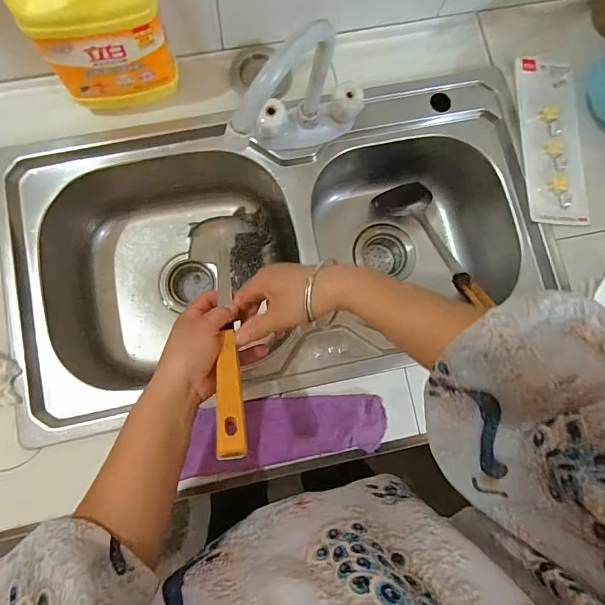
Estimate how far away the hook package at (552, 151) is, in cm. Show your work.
Edges: (541, 59), (560, 225)
Physical size ≈ 24.2 cm
Size in the image = √((560 − 541)² + (225 − 59)²) = 167 px
Focal length ≈ 410 px
Depth = focal length × physical size ÷ size in the image = 410 × 24.2 ÷ 167 = 59.4 cm
